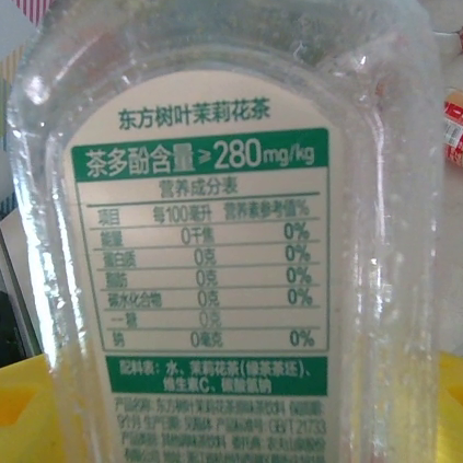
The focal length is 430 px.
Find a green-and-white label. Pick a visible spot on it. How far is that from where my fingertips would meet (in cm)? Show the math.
Where the fingertips would meet: at (246, 364), depth ≈ 9.3 cm
Green-and-white label: at (203, 177), depth ≈ 5.5 cm
Forward = object depth − fingertip depth = 5.5 − 9.3 = -3.8 cm
Right of the fingertips ≈ -0.6 cm
Down from the fingertips ≈ -3.8 cm
Total distance = √(forward² + right² + down²) = √((-3.8)² + (-0.6)² + (-3.8)²) = 5.4 cm
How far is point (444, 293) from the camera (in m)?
0.363
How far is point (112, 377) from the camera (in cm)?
6.0
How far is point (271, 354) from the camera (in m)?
0.057
